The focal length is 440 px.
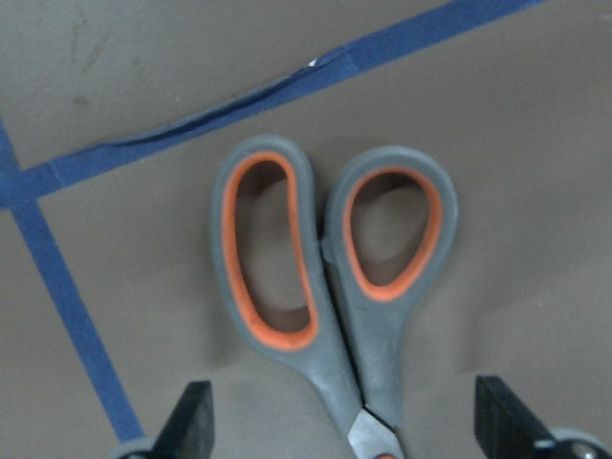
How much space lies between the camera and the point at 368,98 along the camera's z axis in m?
0.14

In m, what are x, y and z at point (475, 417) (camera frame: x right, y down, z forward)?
(0.056, 0.061, 0.146)

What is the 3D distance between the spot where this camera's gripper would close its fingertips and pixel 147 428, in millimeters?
72

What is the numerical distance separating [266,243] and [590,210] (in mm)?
108

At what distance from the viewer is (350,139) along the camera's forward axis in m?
0.14

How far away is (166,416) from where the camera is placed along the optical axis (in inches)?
6.31

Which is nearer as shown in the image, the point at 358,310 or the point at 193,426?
the point at 193,426

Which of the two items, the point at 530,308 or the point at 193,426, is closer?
the point at 193,426

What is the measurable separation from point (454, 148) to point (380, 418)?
94 mm

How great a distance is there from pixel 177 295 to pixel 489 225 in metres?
0.11

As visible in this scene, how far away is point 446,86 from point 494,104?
0.02 meters

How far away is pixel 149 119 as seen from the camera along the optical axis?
143 mm

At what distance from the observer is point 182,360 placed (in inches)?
6.17

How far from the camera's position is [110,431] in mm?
161

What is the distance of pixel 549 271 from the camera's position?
0.489 feet

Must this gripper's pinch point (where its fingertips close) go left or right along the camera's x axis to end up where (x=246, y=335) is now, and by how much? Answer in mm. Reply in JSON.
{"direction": "left", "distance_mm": 33}

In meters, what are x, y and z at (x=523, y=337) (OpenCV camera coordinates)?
(0.075, 0.037, 0.153)

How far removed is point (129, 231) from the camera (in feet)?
0.49

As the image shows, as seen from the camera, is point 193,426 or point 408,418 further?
point 408,418

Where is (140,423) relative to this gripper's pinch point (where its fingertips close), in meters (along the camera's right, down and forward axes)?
(-0.073, 0.012, 0.000)

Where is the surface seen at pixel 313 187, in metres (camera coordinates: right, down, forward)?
(0.002, -0.014, 0.143)

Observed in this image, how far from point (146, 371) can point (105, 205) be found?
60 mm

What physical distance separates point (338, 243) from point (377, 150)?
32 millimetres

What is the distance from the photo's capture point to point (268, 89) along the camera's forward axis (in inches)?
5.57

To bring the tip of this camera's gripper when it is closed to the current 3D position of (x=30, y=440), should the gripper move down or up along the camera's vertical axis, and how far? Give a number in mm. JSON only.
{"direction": "down", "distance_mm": 20}
